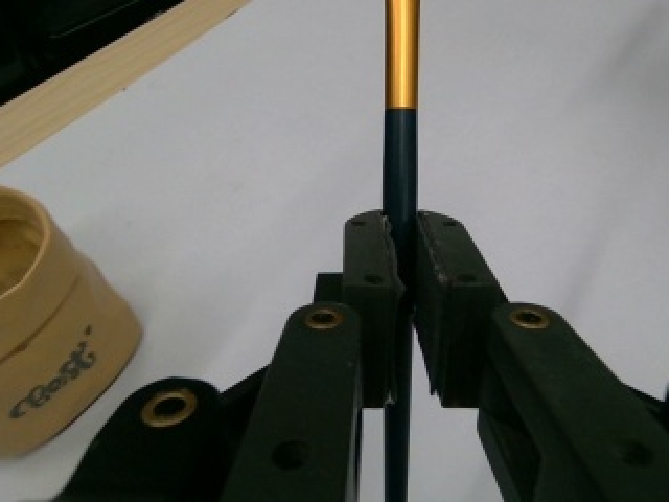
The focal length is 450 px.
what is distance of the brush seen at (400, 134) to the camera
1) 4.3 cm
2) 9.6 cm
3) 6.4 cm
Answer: 2) 9.6 cm
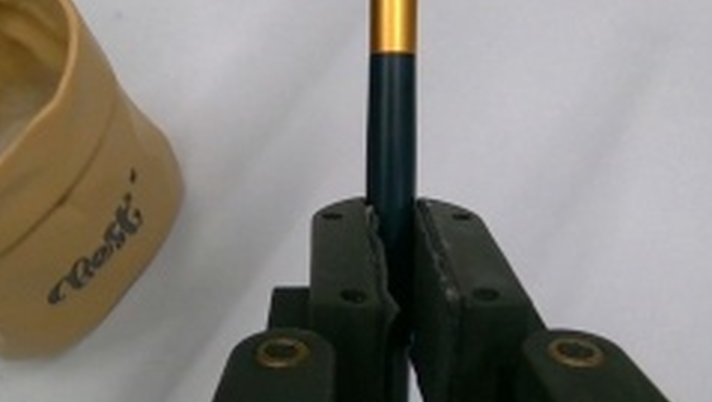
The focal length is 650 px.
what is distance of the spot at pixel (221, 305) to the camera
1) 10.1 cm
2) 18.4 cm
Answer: 2) 18.4 cm
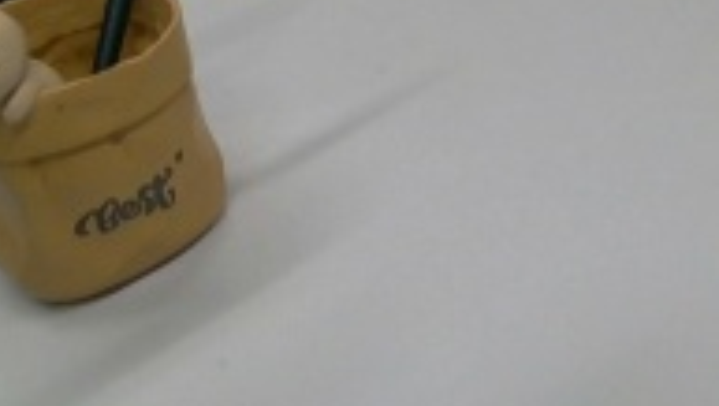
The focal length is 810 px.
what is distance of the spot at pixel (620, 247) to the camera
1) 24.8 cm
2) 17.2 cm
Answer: 1) 24.8 cm
